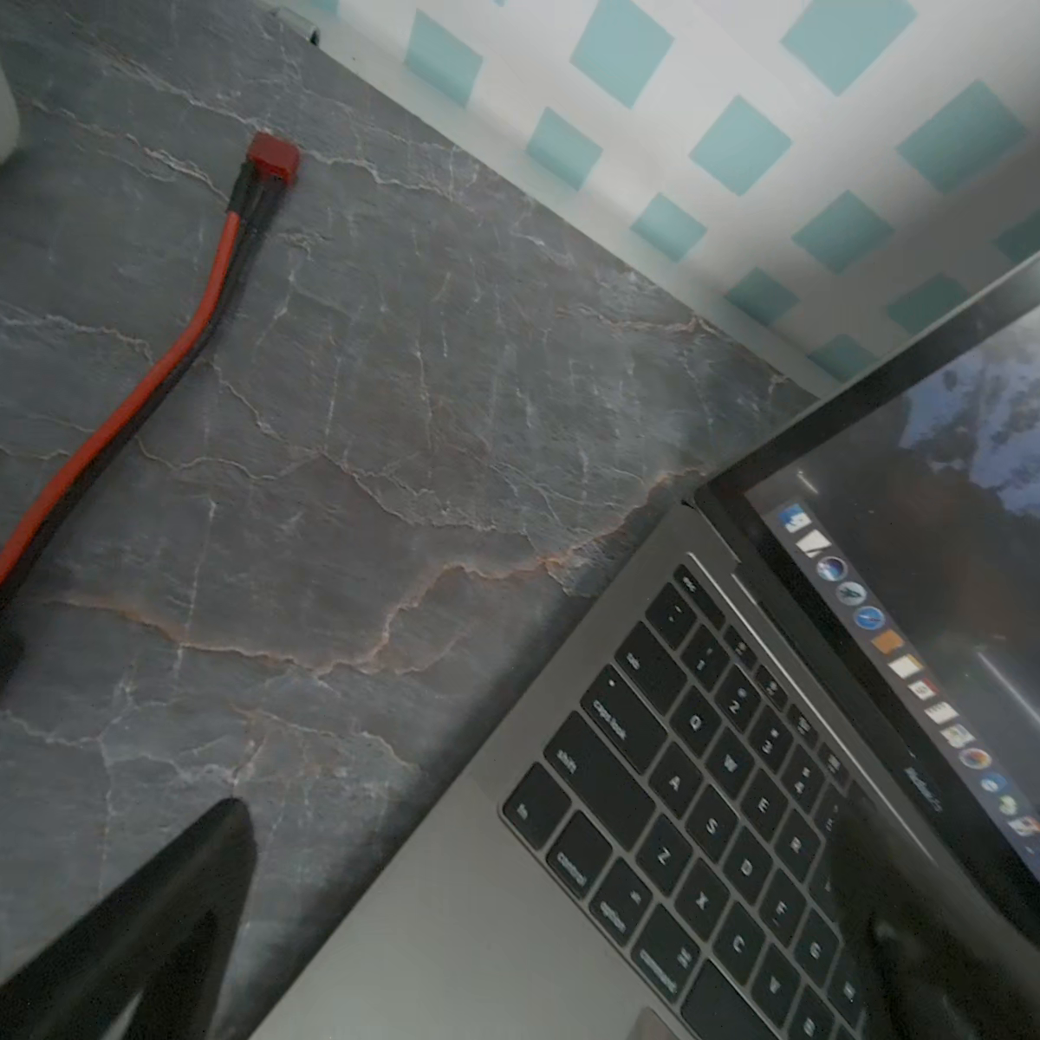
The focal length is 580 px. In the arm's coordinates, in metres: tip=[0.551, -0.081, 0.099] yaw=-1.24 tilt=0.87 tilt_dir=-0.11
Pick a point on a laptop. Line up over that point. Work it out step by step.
Laptop: at (991, 619)
Where the gripper would land: (408, 776)
Offset right in the image ≈ 0.179 m
Offset up in the image ≈ 0.042 m
Image right, in the arm's axes = (cos(yaw), sin(yaw)) = (cos(-1.24), sin(-1.24)) = (0.325, -0.946)
Image up, in the arm's axes = (-sin(yaw), cos(yaw)) = (0.946, 0.325)
Move = offset right × image right + offset up × image up = 0.179 × (0.325, -0.946) + 0.042 × (0.946, 0.325) = (0.098, -0.156) m
Goal = tip + move = (0.551, -0.081) + (0.098, -0.156) = (0.649, -0.237) m
Distance to move = √(0.098² + (-0.156)²) = 0.184 m
Lined up before moving (within 0.02 m)? 0.184 ≥ 0.02, so no
